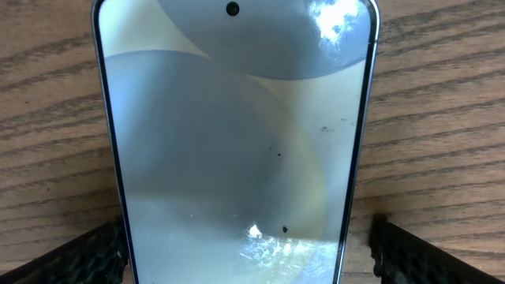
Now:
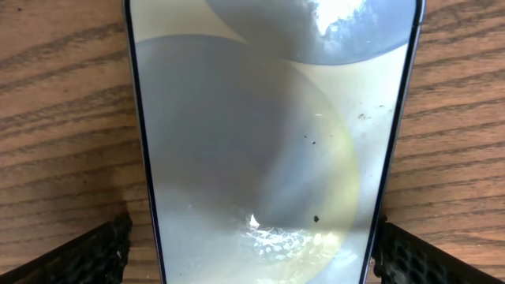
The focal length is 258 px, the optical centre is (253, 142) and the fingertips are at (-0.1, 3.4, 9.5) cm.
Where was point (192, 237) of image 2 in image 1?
[169, 246]
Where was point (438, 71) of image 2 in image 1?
[386, 82]
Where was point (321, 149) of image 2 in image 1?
[287, 160]
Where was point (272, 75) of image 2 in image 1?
[235, 89]
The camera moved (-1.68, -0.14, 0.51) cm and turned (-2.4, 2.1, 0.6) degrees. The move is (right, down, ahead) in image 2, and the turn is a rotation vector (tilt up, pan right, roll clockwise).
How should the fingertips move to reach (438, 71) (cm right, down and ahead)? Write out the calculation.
Match in image 1: (386, 82)
Lens distortion: small
Corrected for the turn = (386, 82) rotated by (2.4, -2.1, -0.6) degrees = (375, 70)
Disparity in x = 375 - 438 = -63 px
Pixels from centre = 375 - 253 = 122 px
Depth = (focal length * move right - pixels from centre * move ahead) / disparity = (258 * (-1.68) - 122 * 0.51) / (-63) = (-433.44 - 62.22) / (-63) = -495.66 / (-63) = 7.9 cm
Right of the camera = (x - centre x) * depth / focal length = (438 - 253) * 7.9 / 258 = 5.7 cm
Down from the camera = (y - centre y) * depth / focal length = (71 - 142) * 7.9 / 258 = -2.2 cm
From the fingertips = (right, down, depth) - fingertips = (5.7, -2.2, 7.9) - (-0.1, 3.4, 9.5) = (5.8, -5.6, -1.6) cm
Would closing now pinch that exact spot? no
